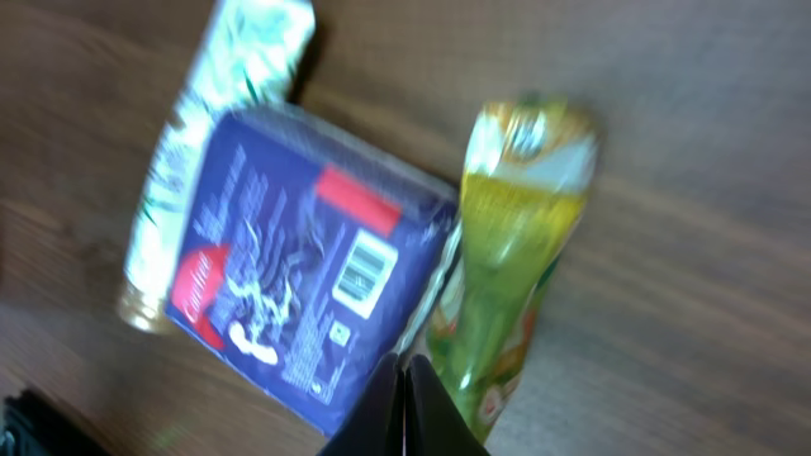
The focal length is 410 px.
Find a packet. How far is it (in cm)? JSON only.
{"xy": [319, 228], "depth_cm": 17.6}
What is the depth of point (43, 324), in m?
0.390
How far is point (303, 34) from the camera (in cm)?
20.5
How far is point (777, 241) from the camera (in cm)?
16.1
